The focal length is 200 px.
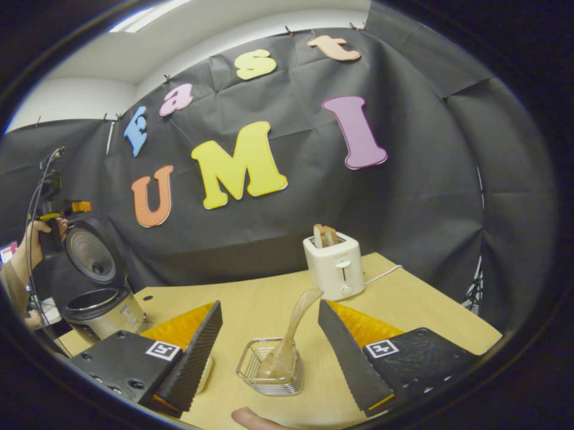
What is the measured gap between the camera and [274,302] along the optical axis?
506 millimetres

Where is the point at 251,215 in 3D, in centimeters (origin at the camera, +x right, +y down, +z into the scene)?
(-12.8, 0.1, 70.8)

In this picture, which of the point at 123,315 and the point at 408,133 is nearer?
the point at 123,315

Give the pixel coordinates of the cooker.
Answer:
(94, 293)

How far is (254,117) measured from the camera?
0.688m

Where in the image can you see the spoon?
[293, 334]

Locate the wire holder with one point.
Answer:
(271,371)

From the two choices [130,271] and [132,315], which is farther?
[130,271]

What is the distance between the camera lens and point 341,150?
2.019 feet

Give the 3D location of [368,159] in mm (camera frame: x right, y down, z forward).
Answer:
(274, -214, 602)

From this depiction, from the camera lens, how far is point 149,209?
0.817 metres

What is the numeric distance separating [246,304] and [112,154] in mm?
1375

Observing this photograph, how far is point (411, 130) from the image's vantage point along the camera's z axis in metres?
0.554

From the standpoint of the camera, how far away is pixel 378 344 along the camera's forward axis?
0.066m

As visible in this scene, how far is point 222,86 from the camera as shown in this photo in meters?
0.729

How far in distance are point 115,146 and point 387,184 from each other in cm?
158.5

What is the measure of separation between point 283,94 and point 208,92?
405 millimetres

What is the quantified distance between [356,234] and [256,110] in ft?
2.171

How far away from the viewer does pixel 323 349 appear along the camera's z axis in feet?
0.886

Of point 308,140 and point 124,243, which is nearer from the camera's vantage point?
point 308,140

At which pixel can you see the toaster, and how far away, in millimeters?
(333, 266), 432 millimeters
